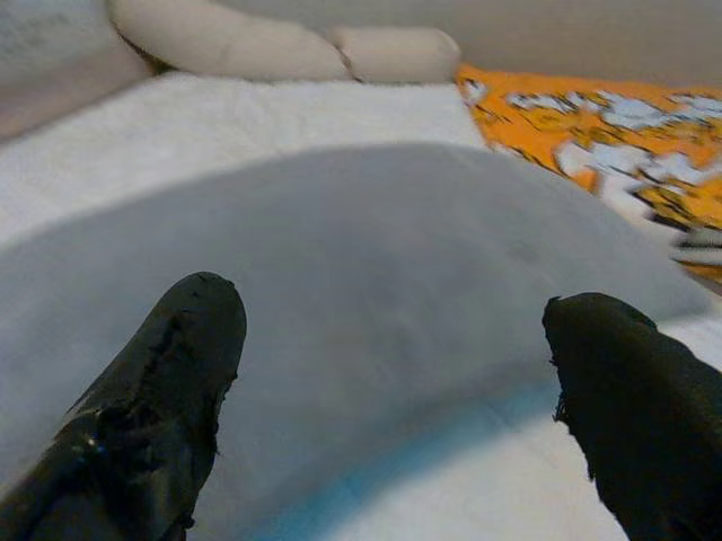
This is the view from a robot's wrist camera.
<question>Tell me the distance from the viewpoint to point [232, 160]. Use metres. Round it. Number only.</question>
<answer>0.64</answer>
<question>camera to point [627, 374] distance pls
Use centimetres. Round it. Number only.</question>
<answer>8</answer>
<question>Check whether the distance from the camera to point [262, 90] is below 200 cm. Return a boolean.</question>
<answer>true</answer>
